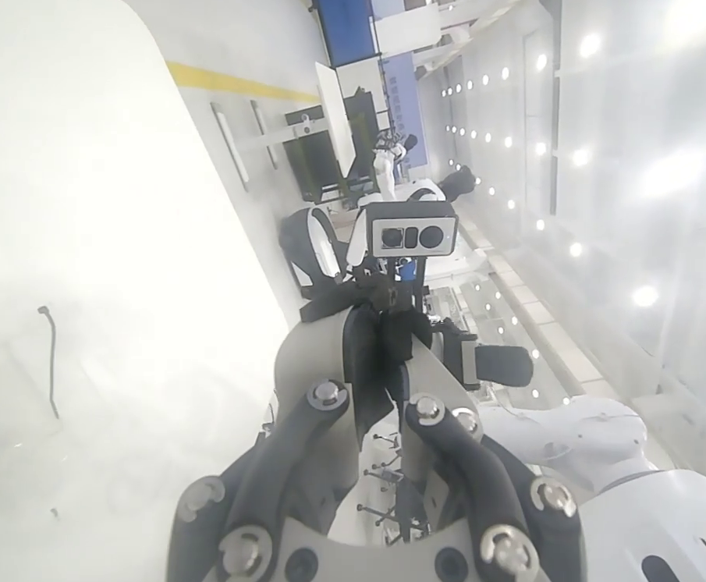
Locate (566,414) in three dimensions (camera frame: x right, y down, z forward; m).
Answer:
(0.348, 0.201, 0.516)

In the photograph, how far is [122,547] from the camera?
0.318 m

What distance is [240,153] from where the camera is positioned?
7.837 feet

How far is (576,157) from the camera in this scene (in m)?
5.175

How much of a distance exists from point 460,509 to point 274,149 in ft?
10.665

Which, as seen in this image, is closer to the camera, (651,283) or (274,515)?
(274,515)

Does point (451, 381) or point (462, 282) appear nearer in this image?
point (451, 381)

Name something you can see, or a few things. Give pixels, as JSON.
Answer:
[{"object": "spare ties", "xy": [51, 359]}]

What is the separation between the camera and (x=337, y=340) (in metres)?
0.111

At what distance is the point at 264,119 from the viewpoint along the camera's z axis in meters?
2.939

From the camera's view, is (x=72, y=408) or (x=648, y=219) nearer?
(x=72, y=408)

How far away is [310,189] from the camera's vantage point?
3.433 meters

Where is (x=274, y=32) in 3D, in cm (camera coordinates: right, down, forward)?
(-72.5, -251.4, 374.3)

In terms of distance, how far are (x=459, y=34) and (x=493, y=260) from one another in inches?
153.50

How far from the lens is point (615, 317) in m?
4.916

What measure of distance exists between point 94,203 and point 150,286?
0.327 ft

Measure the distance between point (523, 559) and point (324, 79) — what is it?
252.9cm

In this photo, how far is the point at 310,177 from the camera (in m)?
3.363
